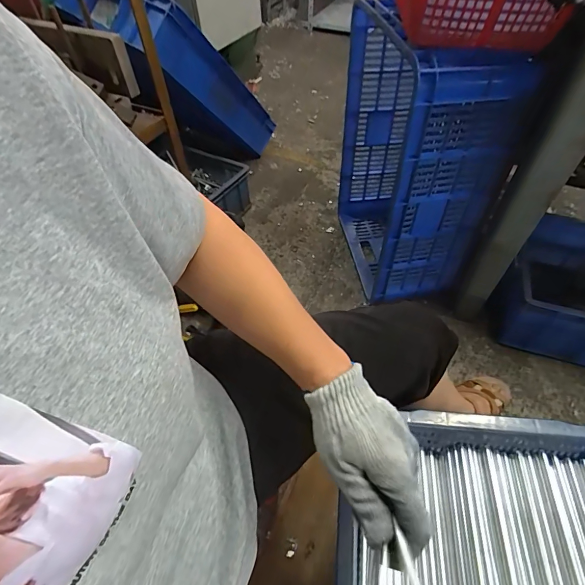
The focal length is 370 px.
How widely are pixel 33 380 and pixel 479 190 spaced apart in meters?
0.829

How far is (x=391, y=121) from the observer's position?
103.6cm

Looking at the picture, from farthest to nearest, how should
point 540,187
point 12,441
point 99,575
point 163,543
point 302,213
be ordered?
1. point 302,213
2. point 540,187
3. point 163,543
4. point 99,575
5. point 12,441

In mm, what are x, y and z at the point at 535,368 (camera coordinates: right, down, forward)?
(600, 188, 879)

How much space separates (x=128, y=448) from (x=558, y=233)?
46.07 inches

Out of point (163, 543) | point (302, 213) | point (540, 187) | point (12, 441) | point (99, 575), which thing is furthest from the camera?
point (302, 213)

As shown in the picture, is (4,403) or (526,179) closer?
(4,403)

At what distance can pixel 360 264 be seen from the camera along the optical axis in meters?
1.121

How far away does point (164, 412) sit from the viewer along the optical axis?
0.690 ft

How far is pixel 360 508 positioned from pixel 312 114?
6.081 ft

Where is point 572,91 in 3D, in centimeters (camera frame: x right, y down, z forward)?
(45.1, -32.3, 57.0)

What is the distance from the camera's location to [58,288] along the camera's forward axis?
18.0cm

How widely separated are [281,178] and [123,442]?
4.557 ft

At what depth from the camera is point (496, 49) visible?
572 millimetres

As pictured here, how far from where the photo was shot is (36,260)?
0.174 metres

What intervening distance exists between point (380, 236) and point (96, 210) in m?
1.078

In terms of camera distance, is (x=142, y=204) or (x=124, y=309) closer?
(x=124, y=309)

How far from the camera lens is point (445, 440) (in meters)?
0.453

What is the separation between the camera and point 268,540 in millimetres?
683

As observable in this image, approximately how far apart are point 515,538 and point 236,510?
0.312m

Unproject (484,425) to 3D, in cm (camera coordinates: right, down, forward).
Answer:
(22.9, 15.7, 42.7)

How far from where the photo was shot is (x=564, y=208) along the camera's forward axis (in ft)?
4.367

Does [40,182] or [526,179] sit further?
[526,179]
